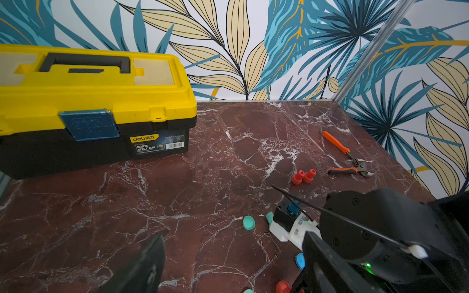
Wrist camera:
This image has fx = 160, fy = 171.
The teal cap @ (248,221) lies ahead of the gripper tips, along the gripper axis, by 192 millimeters.
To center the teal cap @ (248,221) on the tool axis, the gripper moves 31 millimeters right and 216 millimeters down.
